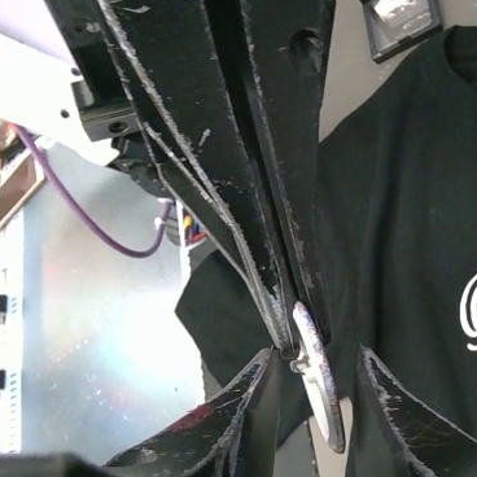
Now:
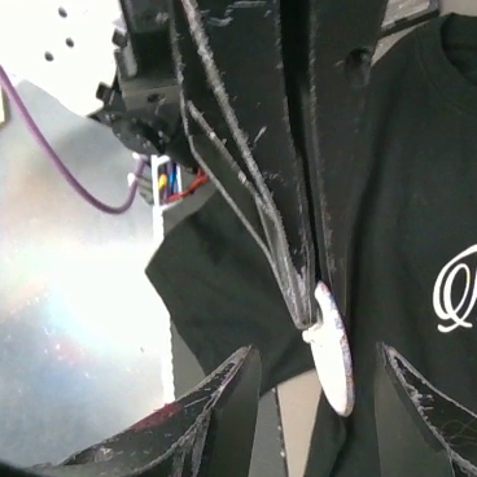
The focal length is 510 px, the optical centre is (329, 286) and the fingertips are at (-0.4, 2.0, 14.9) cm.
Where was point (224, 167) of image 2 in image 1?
[187, 186]
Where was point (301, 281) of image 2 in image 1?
[275, 303]
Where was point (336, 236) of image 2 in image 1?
[309, 247]
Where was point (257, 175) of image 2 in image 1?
[208, 185]
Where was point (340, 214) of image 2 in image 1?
[310, 222]
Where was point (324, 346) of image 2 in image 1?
[312, 377]
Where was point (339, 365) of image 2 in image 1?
[323, 393]
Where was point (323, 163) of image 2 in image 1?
[281, 165]
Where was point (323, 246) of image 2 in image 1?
[295, 260]
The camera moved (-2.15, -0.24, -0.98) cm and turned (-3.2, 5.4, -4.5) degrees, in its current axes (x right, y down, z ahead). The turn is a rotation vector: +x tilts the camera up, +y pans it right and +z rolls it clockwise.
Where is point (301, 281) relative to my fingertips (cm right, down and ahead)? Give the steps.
Same point in image 1: (275, 303)
Lens distortion: small
Without the rotation = (275, 303) rotated by (3.2, -5.4, 4.5) degrees = (226, 268)
Shift in x = 226 - 301 = -75 px
Pixels from centre = 226 - 329 = -103 px
Depth = (focal length * move right - pixels from centre * move ahead) / shift = (510 * (-2.15) - (-103) * (-0.98)) / (-75) = (-1096.5 - 100.94) / (-75) = -1197.44 / (-75) = 16.0 cm
Right of the camera = (x - centre x) * depth / focal length = (301 - 329) * 16.0 / 510 = -0.9 cm
Down from the camera = (y - centre y) * depth / focal length = (281 - 286) * 16.0 / 510 = -0.2 cm
Offset = (right, down, depth) - fingertips = (-0.9, -0.2, 16.0) - (-0.4, 2.0, 14.9) = (-0.5, -2.2, 1.1) cm
If I closed now, would that point be between the fingertips? no
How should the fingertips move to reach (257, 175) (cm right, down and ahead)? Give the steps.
Same point in image 1: (208, 185)
Lens distortion: small
Without the rotation = (208, 185) rotated by (3.2, -5.4, 4.5) degrees = (164, 140)
Shift in x = 164 - 257 = -93 px
Pixels from centre = 164 - 329 = -165 px
Depth = (focal length * move right - pixels from centre * move ahead) / shift = (510 * (-2.15) - (-165) * (-0.98)) / (-93) = (-1096.5 - 161.7) / (-93) = -1258.2 / (-93) = 13.5 cm
Right of the camera = (x - centre x) * depth / focal length = (257 - 329) * 13.5 / 510 = -1.9 cm
Down from the camera = (y - centre y) * depth / focal length = (175 - 286) * 13.5 / 510 = -2.9 cm
Offset = (right, down, depth) - fingertips = (-1.9, -2.9, 13.5) - (-0.4, 2.0, 14.9) = (-1.5, -4.9, -1.4) cm
If I closed now, would that point be between the fingertips? no
